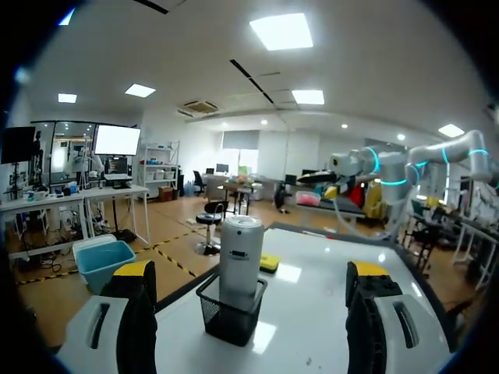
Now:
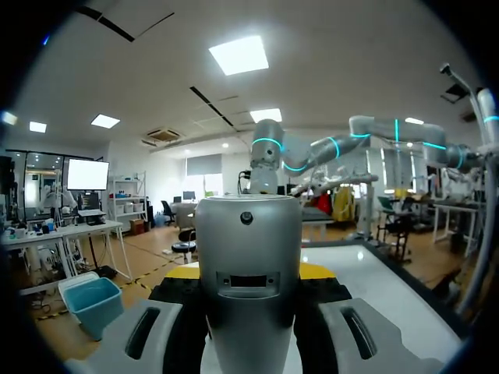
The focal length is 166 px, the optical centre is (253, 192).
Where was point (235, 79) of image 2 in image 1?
[277, 55]
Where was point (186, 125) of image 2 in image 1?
[225, 98]
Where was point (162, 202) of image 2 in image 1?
[194, 172]
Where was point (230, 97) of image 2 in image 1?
[272, 73]
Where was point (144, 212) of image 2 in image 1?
[174, 180]
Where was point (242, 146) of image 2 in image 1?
[281, 125]
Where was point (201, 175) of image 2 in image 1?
[237, 149]
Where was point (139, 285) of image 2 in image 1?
[157, 251]
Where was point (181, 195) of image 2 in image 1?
[214, 167]
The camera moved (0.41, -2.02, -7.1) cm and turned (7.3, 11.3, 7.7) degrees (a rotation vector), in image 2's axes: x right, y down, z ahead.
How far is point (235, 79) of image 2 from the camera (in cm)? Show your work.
Match in image 1: (277, 55)
Lens distortion: too large to triangulate
Depth by eye ≈ 195.6 cm
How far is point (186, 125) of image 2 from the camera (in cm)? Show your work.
Match in image 1: (225, 98)
Lens distortion: too large to triangulate
Depth by eye ≈ 341.2 cm
